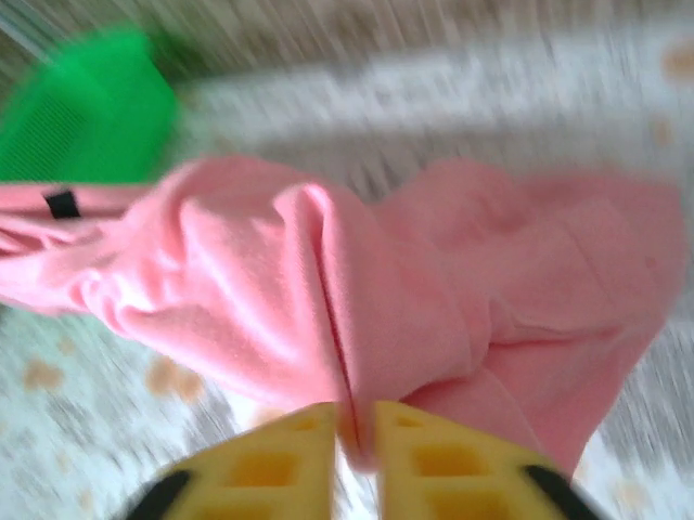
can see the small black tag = True.
